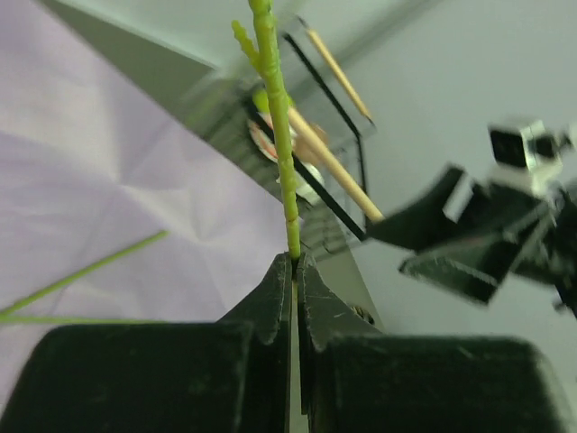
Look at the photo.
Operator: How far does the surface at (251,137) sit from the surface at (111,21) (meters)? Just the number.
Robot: 0.303
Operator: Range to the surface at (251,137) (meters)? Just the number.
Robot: 0.724
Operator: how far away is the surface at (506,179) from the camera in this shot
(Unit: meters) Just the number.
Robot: 0.315
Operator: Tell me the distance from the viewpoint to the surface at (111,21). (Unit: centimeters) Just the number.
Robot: 55.0
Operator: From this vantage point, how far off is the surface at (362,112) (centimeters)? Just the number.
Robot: 87.6
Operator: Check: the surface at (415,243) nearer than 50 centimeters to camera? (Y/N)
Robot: Y.
